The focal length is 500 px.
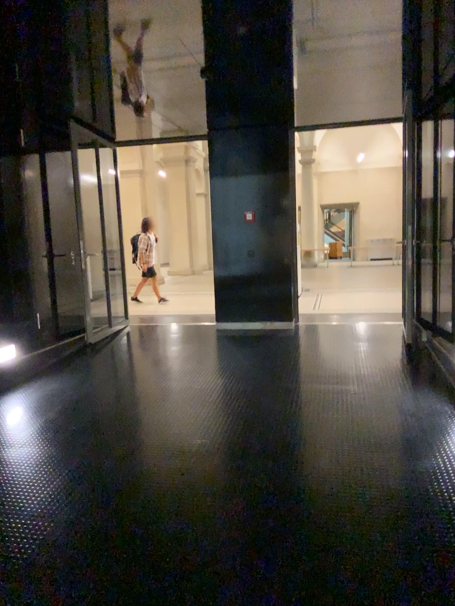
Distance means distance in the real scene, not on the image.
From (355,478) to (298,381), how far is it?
1.63 meters

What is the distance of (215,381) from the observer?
4551 millimetres

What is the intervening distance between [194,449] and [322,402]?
1173mm

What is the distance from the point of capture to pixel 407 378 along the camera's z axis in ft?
14.1

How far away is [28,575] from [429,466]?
2163 millimetres

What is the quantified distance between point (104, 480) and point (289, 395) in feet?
5.61

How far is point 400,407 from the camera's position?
147 inches

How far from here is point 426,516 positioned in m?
2.46

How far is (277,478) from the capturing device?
288 cm

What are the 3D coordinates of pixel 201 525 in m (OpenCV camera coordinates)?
(-0.13, 1.10, 2.48)

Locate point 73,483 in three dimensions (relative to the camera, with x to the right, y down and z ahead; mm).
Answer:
(-902, 1058, 2932)

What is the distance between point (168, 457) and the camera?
3.19 metres

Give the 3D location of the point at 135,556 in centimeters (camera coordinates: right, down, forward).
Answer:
(-42, 116, 229)

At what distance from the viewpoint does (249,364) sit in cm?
493

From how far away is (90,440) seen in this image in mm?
3490

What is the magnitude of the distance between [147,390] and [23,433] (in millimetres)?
1098

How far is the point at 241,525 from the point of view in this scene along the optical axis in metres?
2.46
